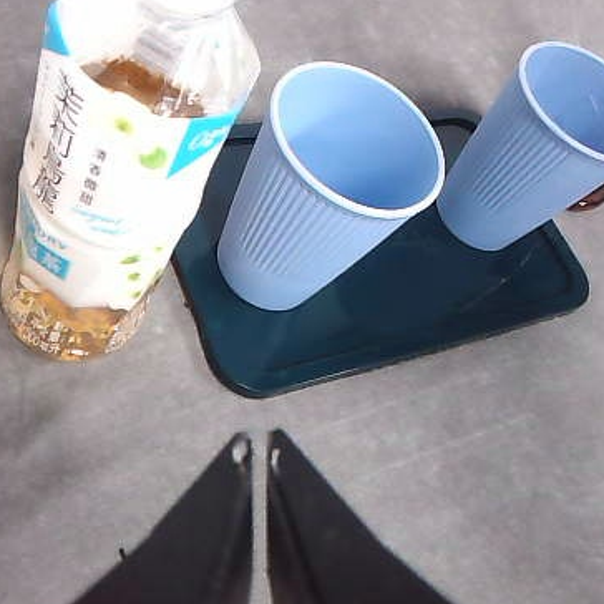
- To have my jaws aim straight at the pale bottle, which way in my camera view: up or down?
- up
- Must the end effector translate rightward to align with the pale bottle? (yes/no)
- no
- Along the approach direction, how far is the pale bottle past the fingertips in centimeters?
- about 10.8 cm
